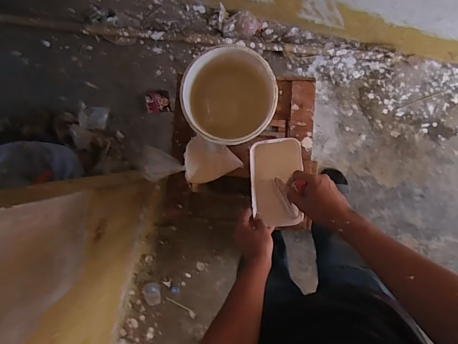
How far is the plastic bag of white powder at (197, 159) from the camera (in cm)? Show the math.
Edges: (141, 172), (233, 153)
True size ≈ 23.0 cm
Size in pixels = √((233 - 141)² + (172 - 153)²) = 94 px
Focal length ≈ 330 px
Depth = focal length × true size / size in pixels = 330 × 23.0 / 94 = 80.7 cm
